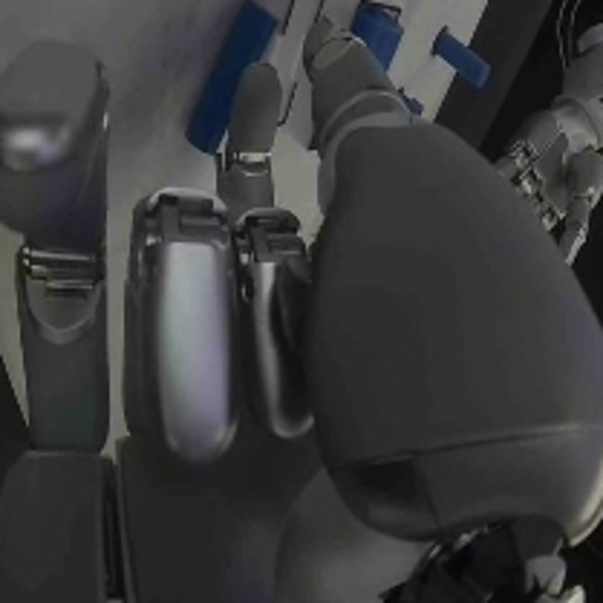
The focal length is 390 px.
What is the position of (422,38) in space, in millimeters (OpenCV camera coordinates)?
(94, -156, 254)

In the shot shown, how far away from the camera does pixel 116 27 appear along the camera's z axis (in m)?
0.106

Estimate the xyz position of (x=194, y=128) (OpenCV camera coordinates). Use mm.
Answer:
(-46, -57, 152)

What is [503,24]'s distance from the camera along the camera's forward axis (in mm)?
390

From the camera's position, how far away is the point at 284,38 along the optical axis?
0.498ft

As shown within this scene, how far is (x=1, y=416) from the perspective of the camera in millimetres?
192

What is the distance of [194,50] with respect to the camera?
13.4 centimetres

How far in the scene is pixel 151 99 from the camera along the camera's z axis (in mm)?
135

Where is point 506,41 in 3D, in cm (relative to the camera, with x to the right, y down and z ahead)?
(29.2, -27.6, 43.9)

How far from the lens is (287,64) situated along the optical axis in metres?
0.163

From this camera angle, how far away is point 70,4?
9.0 centimetres

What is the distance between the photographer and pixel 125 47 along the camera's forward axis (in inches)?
4.46
